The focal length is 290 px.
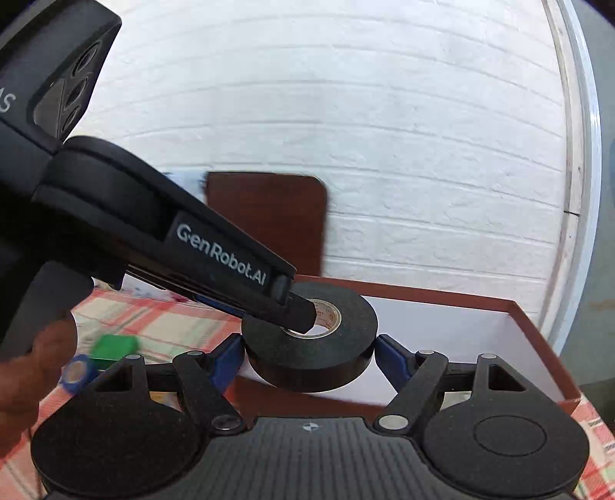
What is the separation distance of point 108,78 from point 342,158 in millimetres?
637

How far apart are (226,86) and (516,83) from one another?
0.551m

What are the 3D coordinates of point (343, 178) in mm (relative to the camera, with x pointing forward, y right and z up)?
(455, 51, 149)

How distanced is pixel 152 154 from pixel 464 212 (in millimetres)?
611

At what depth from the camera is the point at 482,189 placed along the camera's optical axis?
42.0cm

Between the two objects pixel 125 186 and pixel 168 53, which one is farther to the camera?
pixel 168 53

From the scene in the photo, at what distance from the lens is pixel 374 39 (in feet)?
1.221

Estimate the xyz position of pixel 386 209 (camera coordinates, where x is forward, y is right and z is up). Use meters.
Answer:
(0.459, 0.123, 0.099)

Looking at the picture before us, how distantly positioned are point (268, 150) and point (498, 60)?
47.9cm

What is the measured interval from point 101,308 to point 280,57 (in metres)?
0.575

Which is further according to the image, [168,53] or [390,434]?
[168,53]

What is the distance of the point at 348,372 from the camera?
116mm

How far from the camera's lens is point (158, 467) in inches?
1.42

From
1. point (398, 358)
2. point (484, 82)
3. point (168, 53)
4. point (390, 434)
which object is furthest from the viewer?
point (168, 53)

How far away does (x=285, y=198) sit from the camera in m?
0.457

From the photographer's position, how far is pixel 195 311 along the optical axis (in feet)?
1.511

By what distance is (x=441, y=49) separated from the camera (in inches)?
14.04

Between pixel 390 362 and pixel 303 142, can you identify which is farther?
pixel 303 142

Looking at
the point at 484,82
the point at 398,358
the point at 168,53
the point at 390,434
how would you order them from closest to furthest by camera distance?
the point at 390,434 → the point at 398,358 → the point at 484,82 → the point at 168,53

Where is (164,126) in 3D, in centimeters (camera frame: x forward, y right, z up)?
(47.2, -30.0, 28.9)

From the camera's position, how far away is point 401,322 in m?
0.335

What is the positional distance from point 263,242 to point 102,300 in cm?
36.7

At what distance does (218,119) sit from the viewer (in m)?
0.455
